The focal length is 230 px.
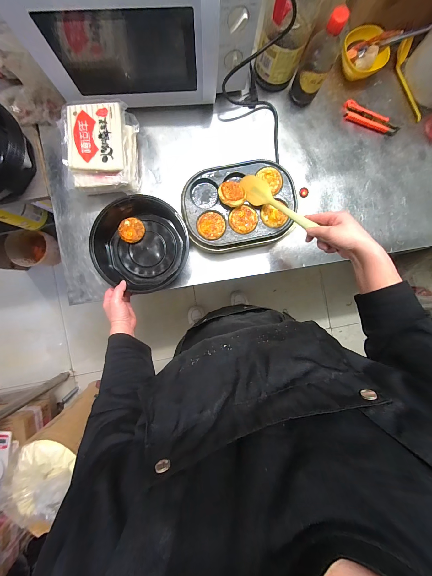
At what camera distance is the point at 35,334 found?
1.427m

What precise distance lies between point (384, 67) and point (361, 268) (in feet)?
2.024

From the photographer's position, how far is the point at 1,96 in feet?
1.769

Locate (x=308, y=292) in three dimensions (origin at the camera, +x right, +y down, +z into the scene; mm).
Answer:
(557, 29, 1362)

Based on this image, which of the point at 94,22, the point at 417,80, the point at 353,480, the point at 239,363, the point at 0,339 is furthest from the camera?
the point at 0,339

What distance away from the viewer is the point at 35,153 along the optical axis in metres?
0.574

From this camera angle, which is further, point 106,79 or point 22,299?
point 22,299

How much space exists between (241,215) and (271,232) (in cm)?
8.1

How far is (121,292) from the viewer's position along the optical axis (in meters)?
0.503

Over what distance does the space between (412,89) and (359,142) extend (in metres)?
0.196

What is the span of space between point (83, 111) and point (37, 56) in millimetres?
97

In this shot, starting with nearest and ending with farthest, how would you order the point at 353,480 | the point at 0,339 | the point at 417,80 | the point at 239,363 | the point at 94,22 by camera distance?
1. the point at 353,480
2. the point at 239,363
3. the point at 94,22
4. the point at 417,80
5. the point at 0,339

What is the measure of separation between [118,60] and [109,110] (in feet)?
0.471

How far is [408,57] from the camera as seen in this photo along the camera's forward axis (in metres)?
0.621

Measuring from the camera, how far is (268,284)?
137.2cm

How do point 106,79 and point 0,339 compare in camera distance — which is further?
point 0,339

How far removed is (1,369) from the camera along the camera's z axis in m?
1.373

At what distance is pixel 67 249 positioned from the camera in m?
0.576

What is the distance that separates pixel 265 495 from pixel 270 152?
686 mm

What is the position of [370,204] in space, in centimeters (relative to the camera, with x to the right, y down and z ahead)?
(42.0, -22.8, 61.5)

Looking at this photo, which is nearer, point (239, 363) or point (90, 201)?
point (239, 363)

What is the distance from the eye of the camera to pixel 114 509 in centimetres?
18.2

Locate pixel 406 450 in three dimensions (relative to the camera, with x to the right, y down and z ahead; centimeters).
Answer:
(14.6, 12.5, 17.4)
